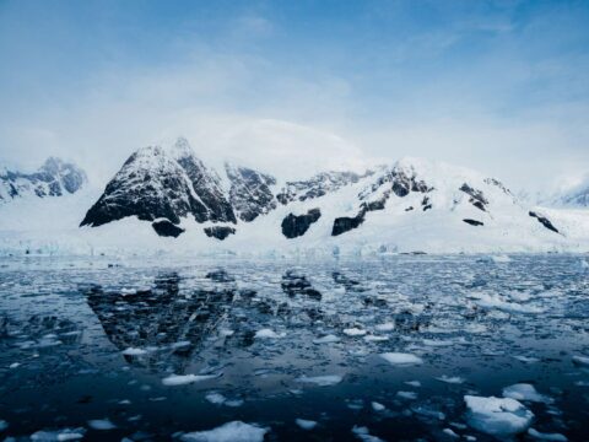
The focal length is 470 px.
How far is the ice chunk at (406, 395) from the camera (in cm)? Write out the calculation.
Edge pixels: (396, 394), (417, 396)
True span ~ 30.4 cm
Apparent span = sqrt((417 - 396)**2 + (396 - 394)**2) = 21 px
Depth = focal length * true span / apparent span = 470 * 30.4 / 21 = 680.4 cm
